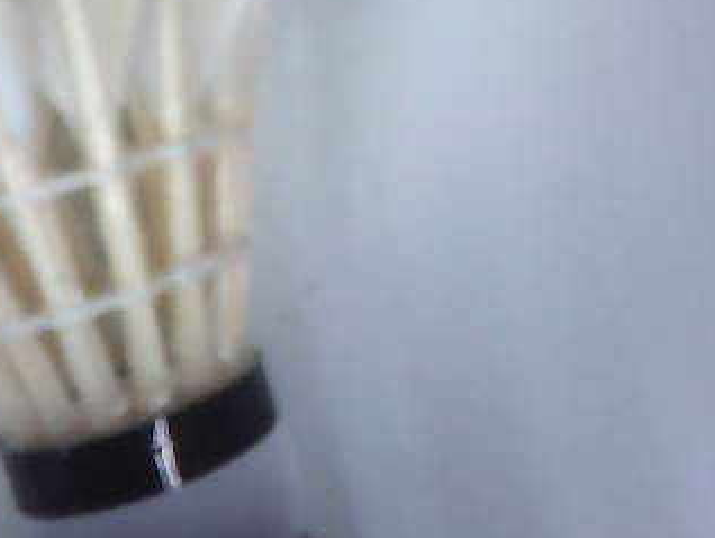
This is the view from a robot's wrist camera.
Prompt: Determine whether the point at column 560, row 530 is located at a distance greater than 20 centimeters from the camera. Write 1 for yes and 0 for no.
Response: 0

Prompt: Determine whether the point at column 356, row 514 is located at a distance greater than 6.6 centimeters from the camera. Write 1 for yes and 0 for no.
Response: 1

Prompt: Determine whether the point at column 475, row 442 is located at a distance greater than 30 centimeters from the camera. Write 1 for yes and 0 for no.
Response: 0

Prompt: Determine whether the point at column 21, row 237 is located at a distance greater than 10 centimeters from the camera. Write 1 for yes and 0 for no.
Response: 0

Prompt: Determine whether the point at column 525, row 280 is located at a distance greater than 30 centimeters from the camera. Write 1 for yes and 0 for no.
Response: 0

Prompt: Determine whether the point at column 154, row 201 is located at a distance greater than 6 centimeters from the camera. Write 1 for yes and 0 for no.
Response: 1

